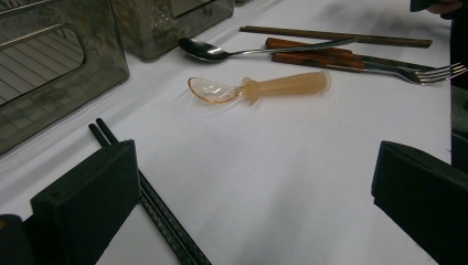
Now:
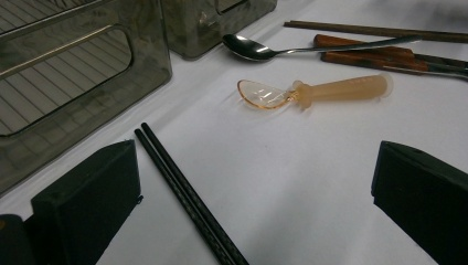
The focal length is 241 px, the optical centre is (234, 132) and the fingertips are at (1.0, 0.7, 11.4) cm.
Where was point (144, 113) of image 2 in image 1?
[100, 110]
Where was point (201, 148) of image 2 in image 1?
[154, 140]
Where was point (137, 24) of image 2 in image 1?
[88, 25]
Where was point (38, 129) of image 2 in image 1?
out of view
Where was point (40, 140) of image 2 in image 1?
out of view
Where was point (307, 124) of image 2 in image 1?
[255, 116]
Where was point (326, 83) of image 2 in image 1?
[271, 79]
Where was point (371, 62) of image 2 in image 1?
[316, 61]
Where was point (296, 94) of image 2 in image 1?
[245, 89]
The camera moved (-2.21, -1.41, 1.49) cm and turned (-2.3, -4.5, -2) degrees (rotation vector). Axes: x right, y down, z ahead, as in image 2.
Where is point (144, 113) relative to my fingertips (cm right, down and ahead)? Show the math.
Match in image 1: (100, 110)
Lens distortion: small
With the camera's turn undone = (100, 110) rotated by (2.3, 4.5, 2) degrees = (124, 97)
Parallax in x = 124 - 144 = -20 px
Pixels from centre = 124 - 234 = -110 px
Depth = (focal length · move right - pixels from centre · move ahead) / parallax = (241 · (-2.21) - (-110) · 1.49) / (-20) = (-532.61 - (-163.9)) / (-20) = -368.71 / (-20) = 18.4 cm
Right of the camera = (x - centre x) · depth / focal length = (144 - 234) · 18.4 / 241 = -6.9 cm
Down from the camera = (y - centre y) · depth / focal length = (113 - 132) · 18.4 / 241 = -1.5 cm
Offset = (right, down, depth) - fingertips = (-6.9, -1.5, 18.4) - (1.0, 0.7, 11.4) = (-7.9, -2.2, 7.0) cm
Between the fingers? no
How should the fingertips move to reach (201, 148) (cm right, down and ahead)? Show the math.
Match in image 1: (154, 140)
Lens distortion: small
With the camera's turn undone = (154, 140) rotated by (2.3, 4.5, 2) degrees = (174, 128)
Parallax in x = 174 - 201 = -27 px
Pixels from centre = 174 - 234 = -60 px
Depth = (focal length · move right - pixels from centre · move ahead) / parallax = (241 · (-2.21) - (-60) · 1.49) / (-27) = (-532.61 - (-89.4)) / (-27) = -443.21 / (-27) = 16.4 cm
Right of the camera = (x - centre x) · depth / focal length = (201 - 234) · 16.4 / 241 = -2.2 cm
Down from the camera = (y - centre y) · depth / focal length = (148 - 132) · 16.4 / 241 = 1.1 cm
Offset = (right, down, depth) - fingertips = (-2.2, 1.1, 16.4) - (1.0, 0.7, 11.4) = (-3.2, 0.4, 5.0) cm
Between the fingers? no
